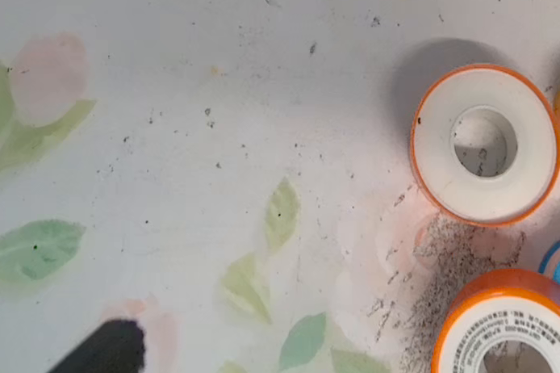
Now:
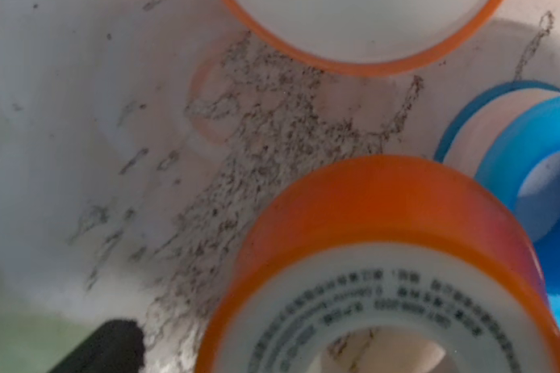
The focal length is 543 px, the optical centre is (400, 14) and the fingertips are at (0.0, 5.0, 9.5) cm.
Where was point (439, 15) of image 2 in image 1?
[524, 198]
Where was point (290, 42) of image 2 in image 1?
[458, 214]
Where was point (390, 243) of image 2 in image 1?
[507, 297]
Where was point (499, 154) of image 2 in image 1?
out of view
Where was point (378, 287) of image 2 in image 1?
[505, 320]
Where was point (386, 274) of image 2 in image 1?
[508, 313]
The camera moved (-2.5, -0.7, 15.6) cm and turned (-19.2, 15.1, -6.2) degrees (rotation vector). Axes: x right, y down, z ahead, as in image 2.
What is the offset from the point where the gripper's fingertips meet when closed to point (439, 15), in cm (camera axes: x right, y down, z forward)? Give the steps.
Match in image 1: (524, 198)
Lens distortion: small
Without the rotation = (524, 198) rotated by (19.2, -15.1, 6.2) degrees = (366, 11)
Parallax in x = 366 − 439 = -73 px
Pixels from centre = 366 − 400 = -34 px
Depth = (focal length × move right − pixels from centre × move ahead) / parallax = (543 × (-2.5) − (-34) × 15.6) / (-73) = (-1357.5 − (-530.4)) / (-73) = -827.1 / (-73) = 11.3 cm
Right of the camera = (x − centre x) × depth / focal length = (439 − 400) × 11.3 / 543 = 0.8 cm
Down from the camera = (y − centre y) × depth / focal length = (15 − 14) × 11.3 / 543 = 0.0 cm
Offset = (right, down, depth) − fingertips = (0.8, 0.0, 11.3) − (0.0, 5.0, 9.5) = (0.8, -5.0, 1.8) cm
Between the fingers? no
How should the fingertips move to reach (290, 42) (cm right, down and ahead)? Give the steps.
Match in image 1: (458, 214)
Lens distortion: small, but non-square pixels can throw off triangulation
Estimated depth ≈ 10.4 cm
Right of the camera = (x − centre x) × depth / focal length = (290 − 400) × 10.4 / 543 = -2.1 cm
Down from the camera = (y − centre y) × depth / focal length = (42 − 14) × 10.4 / 543 = 0.5 cm
Offset = (right, down, depth) − fingertips = (-2.1, 0.5, 10.4) − (0.0, 5.0, 9.5) = (-2.1, -4.5, 0.9) cm
Between the fingers? no
